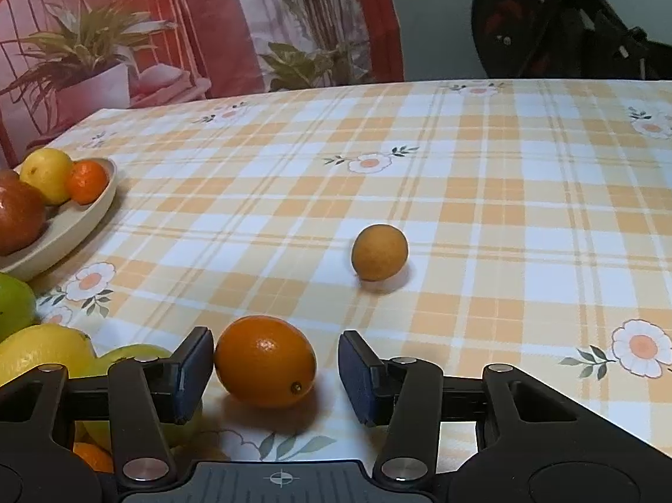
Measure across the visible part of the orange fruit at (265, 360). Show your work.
Real span ≈ 3.2 cm
Edge pixels: (265, 315), (265, 409)
Apparent span = 409 - 315 = 94 px
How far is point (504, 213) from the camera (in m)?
0.22
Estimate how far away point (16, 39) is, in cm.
62.4
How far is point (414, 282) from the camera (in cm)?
20.3
